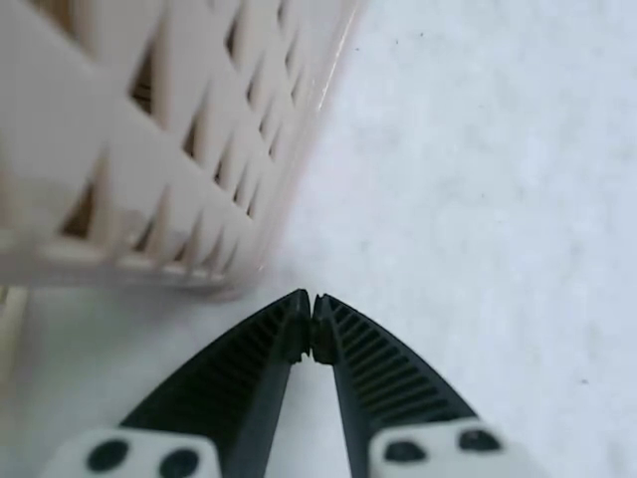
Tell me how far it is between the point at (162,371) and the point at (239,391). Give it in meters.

It comes to 0.061 m.

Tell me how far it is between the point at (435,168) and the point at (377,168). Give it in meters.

It comes to 0.019 m.

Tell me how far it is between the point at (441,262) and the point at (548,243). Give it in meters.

It comes to 0.036 m.

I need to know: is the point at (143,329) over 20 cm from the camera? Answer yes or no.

No

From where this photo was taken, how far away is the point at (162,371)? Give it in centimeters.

That's 13.8 cm.

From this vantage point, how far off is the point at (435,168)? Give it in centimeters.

14.9 cm from the camera.

